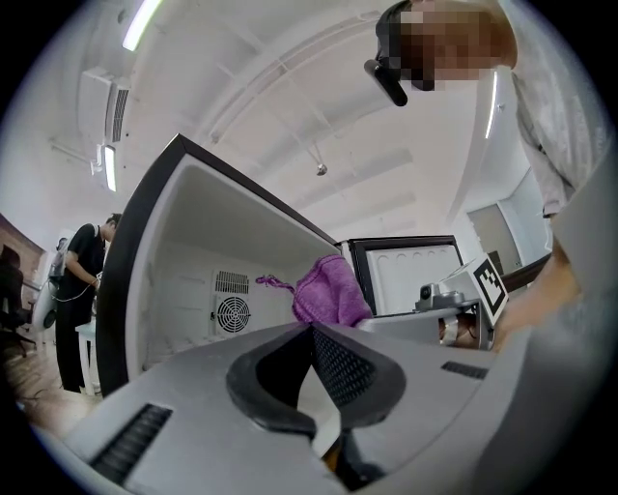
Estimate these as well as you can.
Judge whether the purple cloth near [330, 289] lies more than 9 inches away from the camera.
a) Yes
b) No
b
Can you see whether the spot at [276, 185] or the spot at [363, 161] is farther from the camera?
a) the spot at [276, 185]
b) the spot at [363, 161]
a
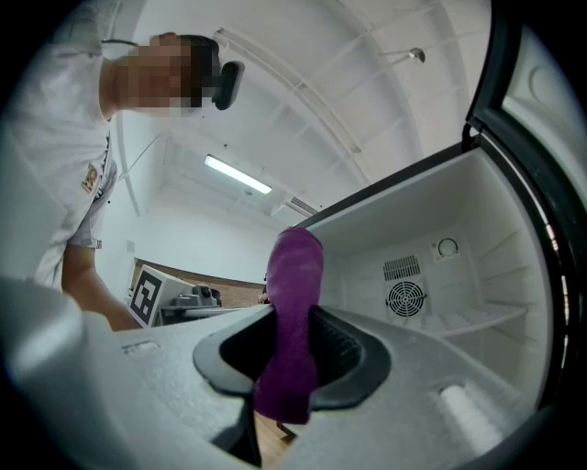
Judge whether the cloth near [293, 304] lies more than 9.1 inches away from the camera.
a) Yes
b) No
b
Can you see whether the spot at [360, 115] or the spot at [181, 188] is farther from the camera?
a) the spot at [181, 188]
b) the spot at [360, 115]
a
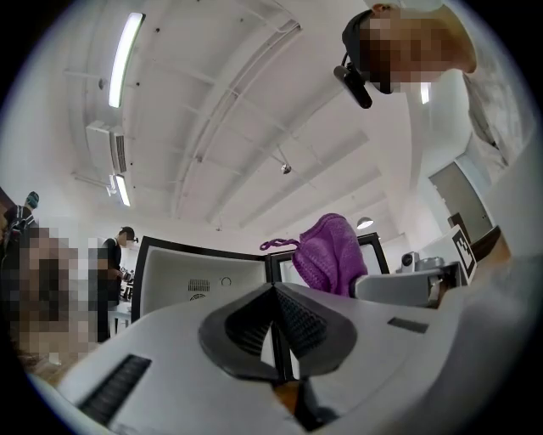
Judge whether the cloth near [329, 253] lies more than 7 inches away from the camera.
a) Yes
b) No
b
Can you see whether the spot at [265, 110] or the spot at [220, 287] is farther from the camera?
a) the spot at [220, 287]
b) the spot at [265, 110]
b
